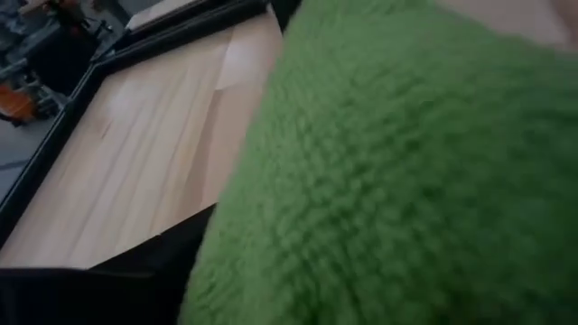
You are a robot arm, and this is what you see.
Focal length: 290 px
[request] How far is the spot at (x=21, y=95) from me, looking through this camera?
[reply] 2.62m.
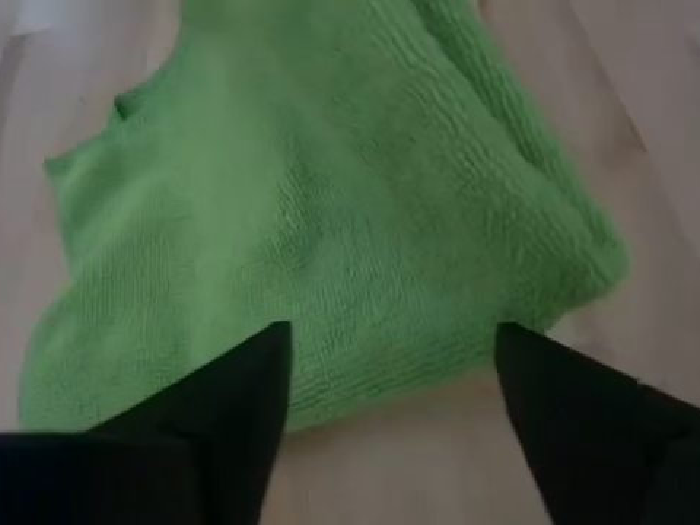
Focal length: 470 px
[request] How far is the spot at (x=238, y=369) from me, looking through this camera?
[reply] 0.08m.
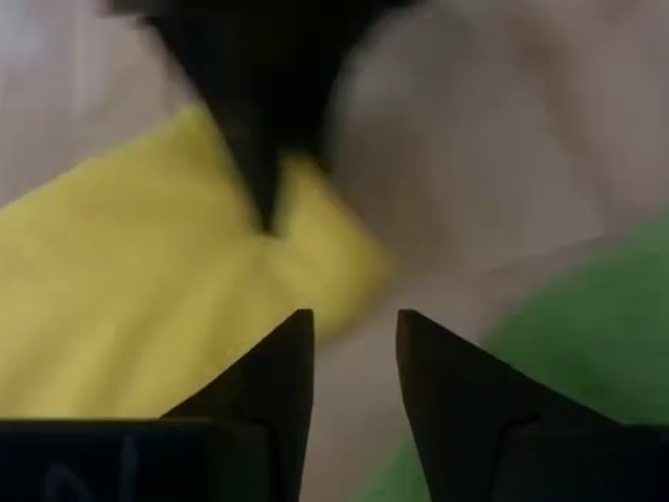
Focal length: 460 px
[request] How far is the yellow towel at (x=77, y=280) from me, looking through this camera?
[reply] 0.15m.
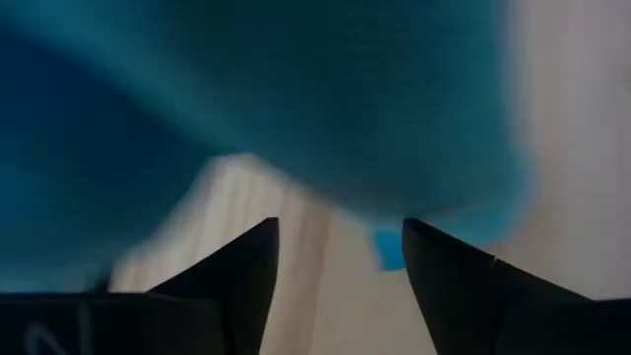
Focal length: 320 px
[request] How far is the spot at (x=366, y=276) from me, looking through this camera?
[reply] 0.23m.
